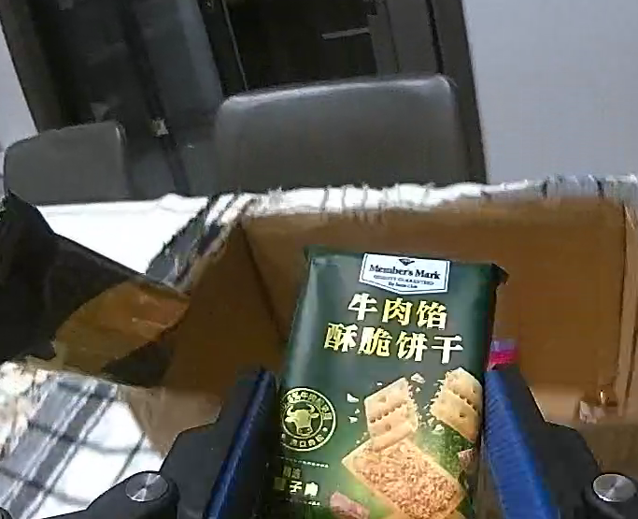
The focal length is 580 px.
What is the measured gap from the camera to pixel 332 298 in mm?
131

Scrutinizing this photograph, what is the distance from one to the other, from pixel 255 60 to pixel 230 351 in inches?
134.98

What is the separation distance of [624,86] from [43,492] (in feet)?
4.432

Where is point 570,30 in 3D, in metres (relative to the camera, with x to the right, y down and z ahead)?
(0.567, -0.521, 1.150)

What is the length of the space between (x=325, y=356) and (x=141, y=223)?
0.696 meters

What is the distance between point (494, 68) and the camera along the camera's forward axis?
50.15 inches

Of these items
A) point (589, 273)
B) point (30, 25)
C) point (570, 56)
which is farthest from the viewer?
point (30, 25)

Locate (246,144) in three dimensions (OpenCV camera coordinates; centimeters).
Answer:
(-10.3, -15.9, 79.2)

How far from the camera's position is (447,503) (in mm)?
105

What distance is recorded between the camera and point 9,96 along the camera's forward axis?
6.217 feet

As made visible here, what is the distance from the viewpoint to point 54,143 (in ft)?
3.085

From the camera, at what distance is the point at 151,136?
6.293ft

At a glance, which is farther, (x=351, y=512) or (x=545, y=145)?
(x=545, y=145)

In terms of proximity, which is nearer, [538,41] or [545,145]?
[538,41]

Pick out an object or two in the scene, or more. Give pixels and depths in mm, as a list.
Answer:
- dark packet (71, 289): 137 mm
- green packet (386, 422): 115 mm

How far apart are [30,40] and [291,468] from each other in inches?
85.21

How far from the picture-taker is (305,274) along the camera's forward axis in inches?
5.39

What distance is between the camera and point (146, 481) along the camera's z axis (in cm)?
8.2
